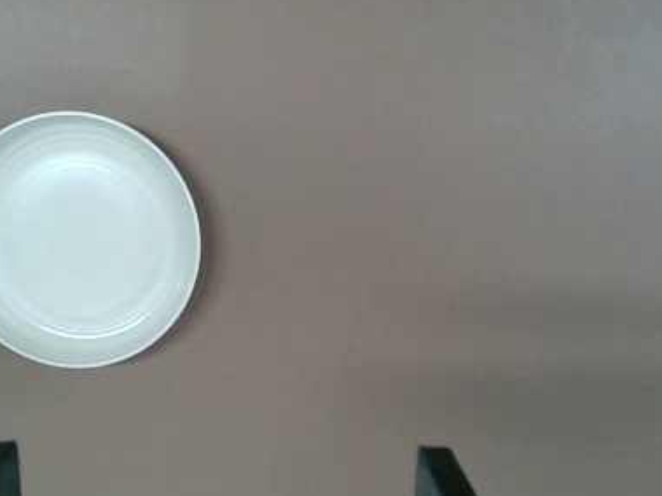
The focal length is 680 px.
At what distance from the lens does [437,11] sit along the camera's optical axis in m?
0.51

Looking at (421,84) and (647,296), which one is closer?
(421,84)

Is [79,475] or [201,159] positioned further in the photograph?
[79,475]

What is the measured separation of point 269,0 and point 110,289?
0.26m

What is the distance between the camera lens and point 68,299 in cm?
52.6

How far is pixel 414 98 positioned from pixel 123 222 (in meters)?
0.24

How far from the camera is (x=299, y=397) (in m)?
0.55

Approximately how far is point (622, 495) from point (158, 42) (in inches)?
20.31

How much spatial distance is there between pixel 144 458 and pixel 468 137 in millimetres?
368

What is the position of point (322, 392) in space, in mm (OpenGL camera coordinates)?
(-8, -115, -552)

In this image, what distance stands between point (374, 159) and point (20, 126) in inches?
10.58

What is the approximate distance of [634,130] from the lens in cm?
52.9

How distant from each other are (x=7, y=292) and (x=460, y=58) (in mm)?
398

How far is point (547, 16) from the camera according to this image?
51.2cm

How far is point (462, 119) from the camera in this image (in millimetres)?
522

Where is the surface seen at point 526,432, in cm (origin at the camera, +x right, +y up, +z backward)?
(15.5, -14.7, -56.4)

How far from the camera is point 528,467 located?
1.866 feet

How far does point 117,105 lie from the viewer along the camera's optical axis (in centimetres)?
50.6

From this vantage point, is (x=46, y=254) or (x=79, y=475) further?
(x=79, y=475)

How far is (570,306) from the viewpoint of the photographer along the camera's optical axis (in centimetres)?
54.9

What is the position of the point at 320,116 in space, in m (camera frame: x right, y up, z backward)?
(-0.009, 0.101, -0.516)
